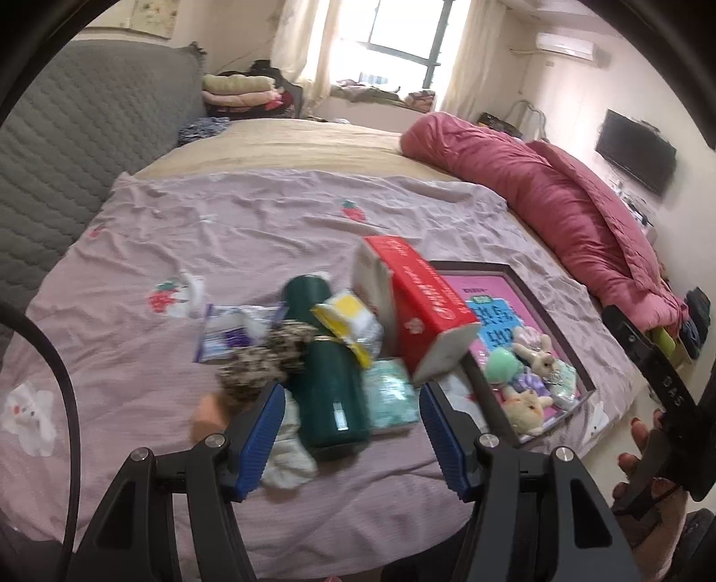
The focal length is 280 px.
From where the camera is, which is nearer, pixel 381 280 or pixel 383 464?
pixel 383 464

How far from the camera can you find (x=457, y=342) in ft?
0.919

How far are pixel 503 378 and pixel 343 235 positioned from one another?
0.365 metres

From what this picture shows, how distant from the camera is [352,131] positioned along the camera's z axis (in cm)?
133.6

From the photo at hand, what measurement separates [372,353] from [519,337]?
25.2cm

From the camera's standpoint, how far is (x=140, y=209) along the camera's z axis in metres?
0.438

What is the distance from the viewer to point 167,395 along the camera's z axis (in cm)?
22.9

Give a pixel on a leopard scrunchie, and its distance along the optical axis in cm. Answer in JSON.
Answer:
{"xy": [264, 358], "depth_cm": 20.1}

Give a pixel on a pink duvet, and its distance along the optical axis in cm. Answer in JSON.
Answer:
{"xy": [560, 192], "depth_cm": 65.0}

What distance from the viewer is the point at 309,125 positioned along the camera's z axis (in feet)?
4.359

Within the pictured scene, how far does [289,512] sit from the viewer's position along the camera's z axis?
7.27 inches

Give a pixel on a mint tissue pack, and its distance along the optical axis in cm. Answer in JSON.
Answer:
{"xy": [389, 396], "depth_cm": 25.9}

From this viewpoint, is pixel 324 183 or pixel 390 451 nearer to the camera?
pixel 390 451

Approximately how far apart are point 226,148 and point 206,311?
0.865 metres

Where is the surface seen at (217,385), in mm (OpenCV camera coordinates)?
(-143, 76, 255)

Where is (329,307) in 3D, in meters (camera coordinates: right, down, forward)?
(-0.024, -0.005, 0.259)

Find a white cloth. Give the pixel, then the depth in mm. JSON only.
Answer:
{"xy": [287, 461], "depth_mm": 186}

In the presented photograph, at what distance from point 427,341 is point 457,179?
101.7cm

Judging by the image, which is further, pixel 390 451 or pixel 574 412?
pixel 574 412

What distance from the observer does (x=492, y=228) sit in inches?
26.21

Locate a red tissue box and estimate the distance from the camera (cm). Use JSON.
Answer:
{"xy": [416, 300], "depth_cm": 28.0}

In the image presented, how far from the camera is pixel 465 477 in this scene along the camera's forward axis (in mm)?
64

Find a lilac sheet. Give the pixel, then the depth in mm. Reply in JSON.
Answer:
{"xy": [251, 224], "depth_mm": 478}
